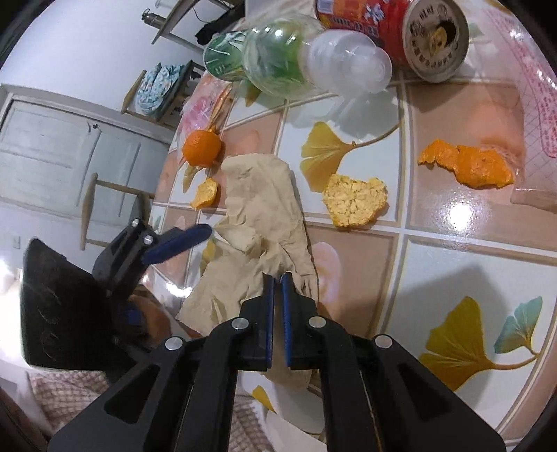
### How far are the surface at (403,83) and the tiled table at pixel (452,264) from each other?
0.108 m.

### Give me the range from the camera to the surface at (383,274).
0.090 m.

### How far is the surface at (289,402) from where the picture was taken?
0.105 m.

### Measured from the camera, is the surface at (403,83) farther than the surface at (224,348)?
Yes.

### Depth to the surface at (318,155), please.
0.130 m.

